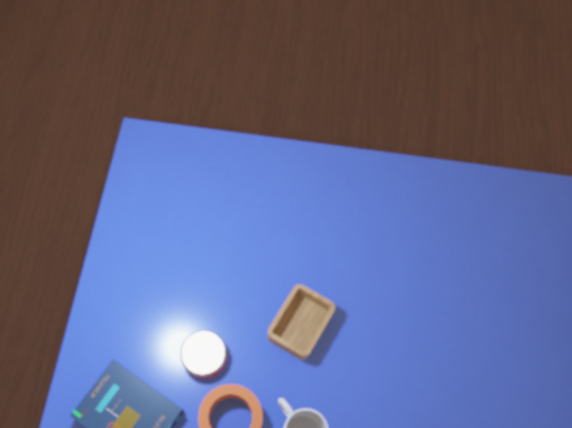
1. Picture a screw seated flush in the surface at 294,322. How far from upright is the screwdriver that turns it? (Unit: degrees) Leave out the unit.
0
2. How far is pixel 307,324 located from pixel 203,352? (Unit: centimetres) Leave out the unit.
20.5
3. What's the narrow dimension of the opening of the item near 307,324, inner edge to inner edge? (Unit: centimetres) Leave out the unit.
7.0
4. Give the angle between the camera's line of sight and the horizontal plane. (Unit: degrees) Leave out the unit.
65
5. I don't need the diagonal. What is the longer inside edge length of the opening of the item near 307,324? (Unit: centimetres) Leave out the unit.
10.0
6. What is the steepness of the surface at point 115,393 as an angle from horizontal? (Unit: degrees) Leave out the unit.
0
